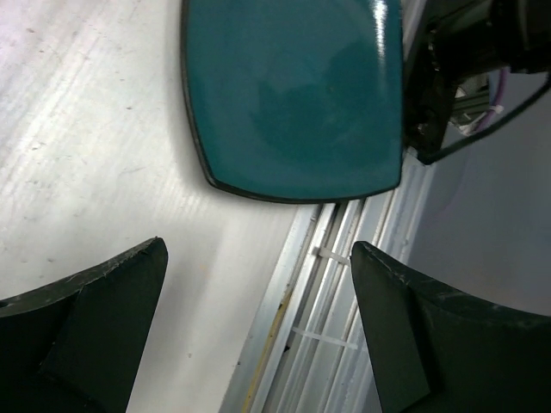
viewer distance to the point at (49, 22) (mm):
178
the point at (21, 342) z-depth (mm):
65
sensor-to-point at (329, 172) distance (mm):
250
